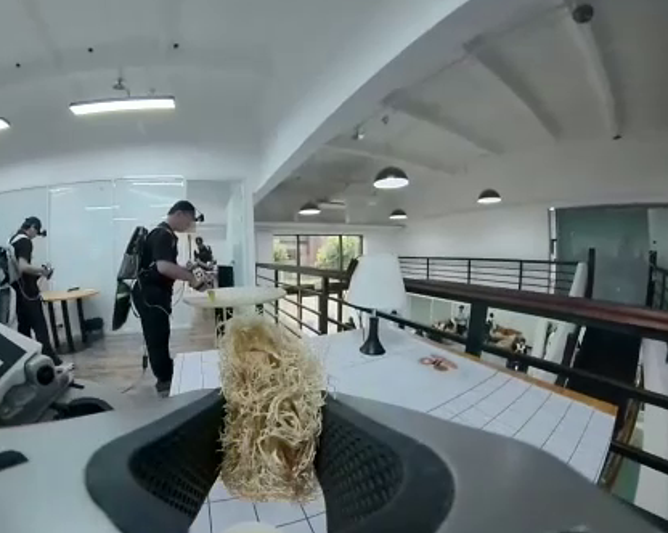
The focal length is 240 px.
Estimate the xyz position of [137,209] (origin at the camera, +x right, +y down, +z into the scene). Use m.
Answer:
(-2.838, -0.898, 2.785)

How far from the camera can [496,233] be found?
5268 mm

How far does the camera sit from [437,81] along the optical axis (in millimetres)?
2976

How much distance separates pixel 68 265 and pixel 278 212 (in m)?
4.533

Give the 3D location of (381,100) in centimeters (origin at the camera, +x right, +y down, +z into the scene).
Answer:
(36.0, -110.1, 149.3)

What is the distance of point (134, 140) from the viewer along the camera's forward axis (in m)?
2.514

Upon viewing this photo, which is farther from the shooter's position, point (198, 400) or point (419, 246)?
point (419, 246)

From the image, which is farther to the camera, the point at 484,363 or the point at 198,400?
the point at 484,363

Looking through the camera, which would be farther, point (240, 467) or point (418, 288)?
point (418, 288)

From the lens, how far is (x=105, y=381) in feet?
5.101

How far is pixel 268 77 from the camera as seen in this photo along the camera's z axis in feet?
8.986

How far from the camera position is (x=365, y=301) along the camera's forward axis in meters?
0.811

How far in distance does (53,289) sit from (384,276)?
455.4cm

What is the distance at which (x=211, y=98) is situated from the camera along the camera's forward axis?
287.7cm

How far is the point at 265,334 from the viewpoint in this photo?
9.5 cm

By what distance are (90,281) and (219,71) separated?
3.605m

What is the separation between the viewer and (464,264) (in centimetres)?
595.3

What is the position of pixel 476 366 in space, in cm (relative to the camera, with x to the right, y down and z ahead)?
(49.4, 32.8, 77.1)

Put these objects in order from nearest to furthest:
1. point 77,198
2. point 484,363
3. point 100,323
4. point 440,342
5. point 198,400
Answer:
point 198,400 → point 484,363 → point 440,342 → point 77,198 → point 100,323

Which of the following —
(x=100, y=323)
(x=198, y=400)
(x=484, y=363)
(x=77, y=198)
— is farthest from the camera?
(x=100, y=323)

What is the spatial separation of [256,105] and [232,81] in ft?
2.135

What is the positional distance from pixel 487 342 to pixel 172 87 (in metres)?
4.174

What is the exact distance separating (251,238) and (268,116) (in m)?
1.843
